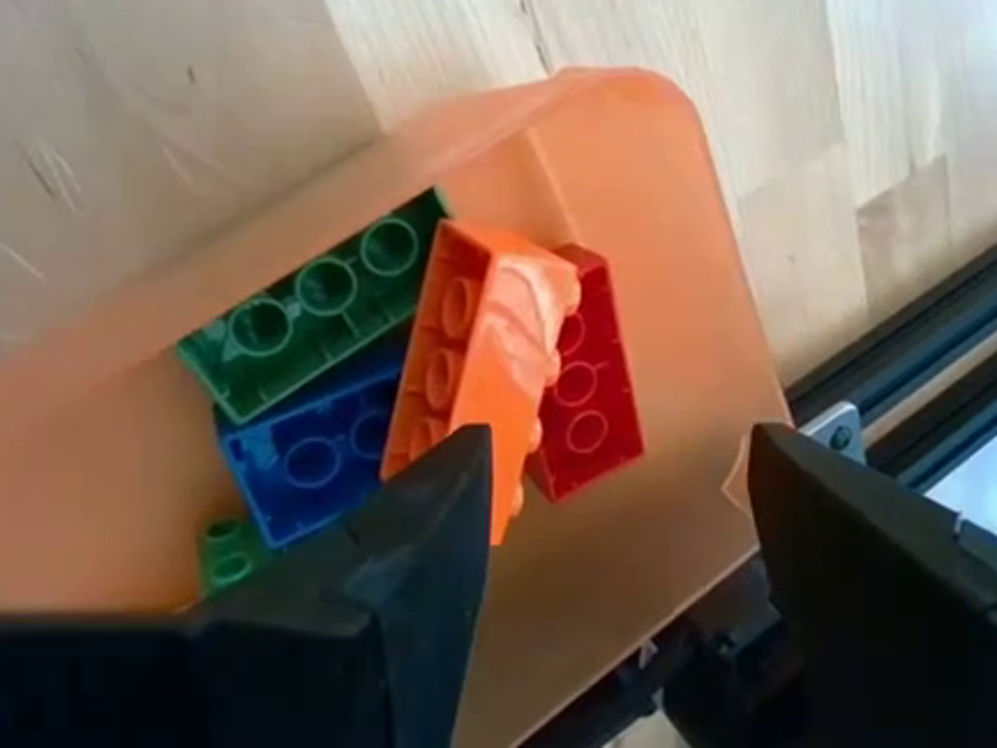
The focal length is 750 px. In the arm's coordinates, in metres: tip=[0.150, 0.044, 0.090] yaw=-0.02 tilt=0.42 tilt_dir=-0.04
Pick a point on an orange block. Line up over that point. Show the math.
Orange block: pixel (499, 296)
Spot straight below the gripper: (518, 345)
Error right in the image: about -0.003 m
Error up in the image: about 0.010 m
Image right, in the arm's axes = (cos(yaw), sin(yaw)) = (cos(-0.02), sin(-0.02)) = (1.000, -0.020)
Image up, in the arm's axes = (-sin(yaw), cos(yaw)) = (0.020, 1.000)
Move = error right * image right + error up * image up = -0.003 * (1.000, -0.020) + 0.010 * (0.020, 1.000) = (-0.003, 0.010) m
Goal = tip + move = (0.150, 0.044) + (-0.003, 0.010) = (0.147, 0.054) m
Length of the move = sqrt((-0.003)^2 + 0.010^2) = 0.010 m
Lined up to begin with (within 0.02 m)? 0.010 < 0.02, so yes
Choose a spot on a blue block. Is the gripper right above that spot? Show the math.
Blue block: pixel (303, 455)
Spot straight below the gripper: (518, 345)
Error right in the image: about -0.041 m
Error up in the image: about -0.032 m
Image right, in the arm's axes = (cos(yaw), sin(yaw)) = (cos(-0.02), sin(-0.02)) = (1.000, -0.020)
Image up, in the arm's axes = (-sin(yaw), cos(yaw)) = (0.020, 1.000)
Move = error right * image right + error up * image up = -0.041 * (1.000, -0.020) + (-0.032) * (0.020, 1.000) = (-0.042, -0.031) m
Goal = tip + move = (0.150, 0.044) + (-0.042, -0.031) = (0.108, 0.013) m
Length of the move = sqrt((-0.042)^2 + (-0.031)^2) = 0.052 m
Lined up (within 0.02 m)? 0.052 >= 0.02, so no
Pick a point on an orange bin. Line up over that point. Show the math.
Orange bin: pixel (26, 502)
Spot straight below the gripper: (518, 345)
Error right in the image: about -0.101 m
Error up in the image: about -0.041 m
Image right, in the arm's axes = (cos(yaw), sin(yaw)) = (cos(-0.02), sin(-0.02)) = (1.000, -0.020)
Image up, in the arm's axes = (-sin(yaw), cos(yaw)) = (0.020, 1.000)
Move = error right * image right + error up * image up = -0.101 * (1.000, -0.020) + (-0.041) * (0.020, 1.000) = (-0.102, -0.039) m
Goal = tip + move = (0.150, 0.044) + (-0.102, -0.039) = (0.048, 0.005) m
Length of the move = sqrt((-0.102)^2 + (-0.039)^2) = 0.109 m
Lined up to begin with (within 0.02 m)? 0.109 >= 0.02, so no
